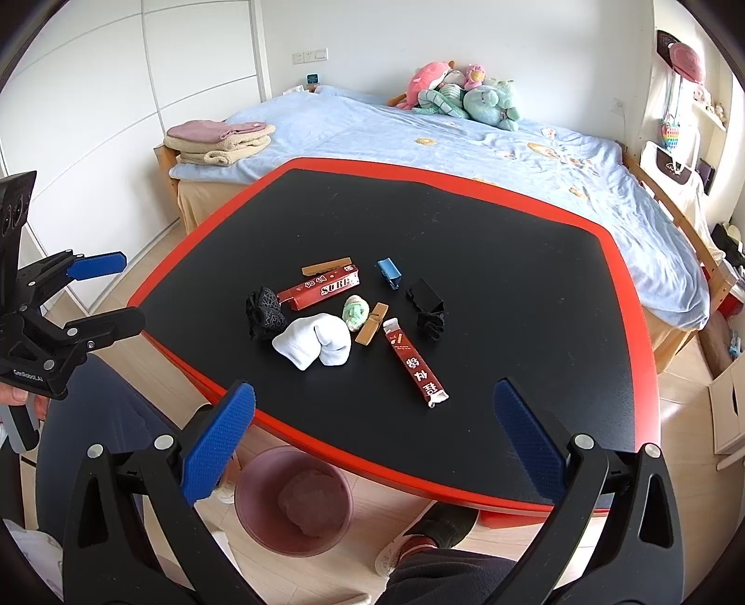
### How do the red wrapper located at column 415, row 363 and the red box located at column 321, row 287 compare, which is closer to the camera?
the red wrapper

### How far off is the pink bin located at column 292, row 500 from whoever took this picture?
20.0 inches

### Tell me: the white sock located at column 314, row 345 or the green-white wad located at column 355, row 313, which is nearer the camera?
the white sock

